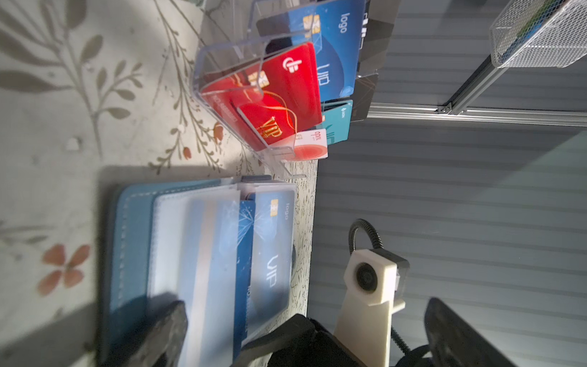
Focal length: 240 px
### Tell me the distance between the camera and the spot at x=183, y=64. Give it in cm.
10.5

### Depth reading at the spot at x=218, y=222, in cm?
12.1

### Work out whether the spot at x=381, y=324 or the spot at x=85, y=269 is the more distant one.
spot at x=381, y=324

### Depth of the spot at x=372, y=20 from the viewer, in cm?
14.6

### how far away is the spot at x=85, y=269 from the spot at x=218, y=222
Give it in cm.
5.4

